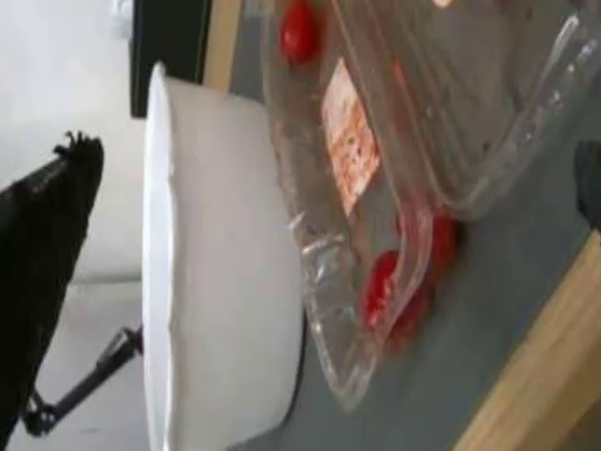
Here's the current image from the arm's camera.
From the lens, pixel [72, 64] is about 0.848 m away.
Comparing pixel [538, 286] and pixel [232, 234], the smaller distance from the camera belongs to pixel [538, 286].
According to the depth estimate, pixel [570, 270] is 0.178 m from the camera.
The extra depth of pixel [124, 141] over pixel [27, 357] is 0.860 m.
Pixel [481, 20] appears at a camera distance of 0.207 m.
